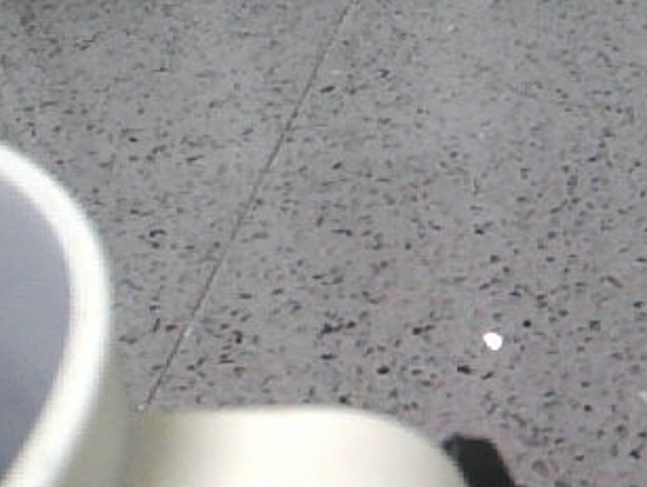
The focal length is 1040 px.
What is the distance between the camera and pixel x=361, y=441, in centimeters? 8.3 cm
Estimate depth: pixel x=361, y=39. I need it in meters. 0.302 m
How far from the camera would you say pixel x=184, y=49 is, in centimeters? 31.0 cm
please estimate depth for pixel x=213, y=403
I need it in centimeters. 19.7 cm
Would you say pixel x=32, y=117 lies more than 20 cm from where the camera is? Yes
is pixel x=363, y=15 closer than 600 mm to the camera Yes
